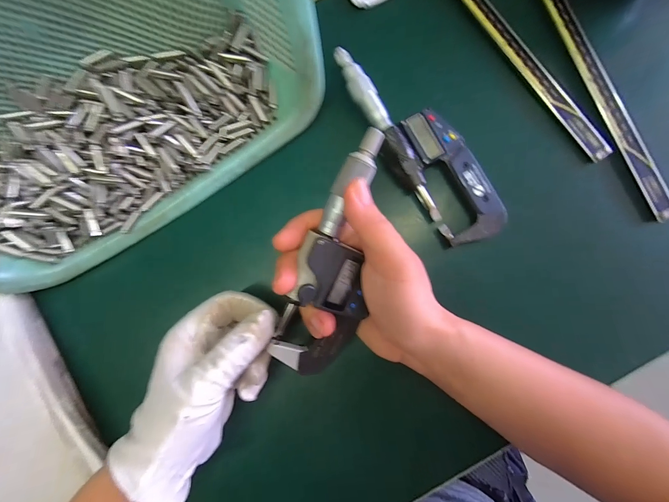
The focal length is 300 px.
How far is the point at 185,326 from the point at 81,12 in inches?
8.29

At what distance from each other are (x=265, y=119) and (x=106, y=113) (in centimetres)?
11.2

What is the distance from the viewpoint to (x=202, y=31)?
0.219 m

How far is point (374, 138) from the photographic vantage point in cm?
17.8

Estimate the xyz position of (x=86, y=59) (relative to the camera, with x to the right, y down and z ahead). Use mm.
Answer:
(-170, -131, 208)

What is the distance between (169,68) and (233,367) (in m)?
0.219

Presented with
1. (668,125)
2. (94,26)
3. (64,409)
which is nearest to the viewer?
(94,26)

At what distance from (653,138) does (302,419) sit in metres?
0.426

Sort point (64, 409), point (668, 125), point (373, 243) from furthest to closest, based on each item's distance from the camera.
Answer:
point (668, 125) > point (64, 409) > point (373, 243)

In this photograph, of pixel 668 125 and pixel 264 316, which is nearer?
pixel 264 316

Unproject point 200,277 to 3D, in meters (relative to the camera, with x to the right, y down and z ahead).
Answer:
(-0.163, 0.032, 0.368)

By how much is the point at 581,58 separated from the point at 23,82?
408mm

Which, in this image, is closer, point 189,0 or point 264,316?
point 264,316

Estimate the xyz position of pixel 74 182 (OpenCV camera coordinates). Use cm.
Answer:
(-19.9, -5.2, 23.1)

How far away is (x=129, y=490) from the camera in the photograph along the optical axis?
162 millimetres

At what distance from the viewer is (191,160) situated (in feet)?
0.789

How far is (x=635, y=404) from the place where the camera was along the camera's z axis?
0.191 m

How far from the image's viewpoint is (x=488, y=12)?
0.247 m

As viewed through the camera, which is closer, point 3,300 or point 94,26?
point 94,26

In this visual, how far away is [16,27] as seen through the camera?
18.5cm

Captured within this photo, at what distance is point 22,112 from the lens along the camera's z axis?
215 mm

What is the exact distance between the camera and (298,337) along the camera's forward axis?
214mm

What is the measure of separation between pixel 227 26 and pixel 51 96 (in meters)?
0.134
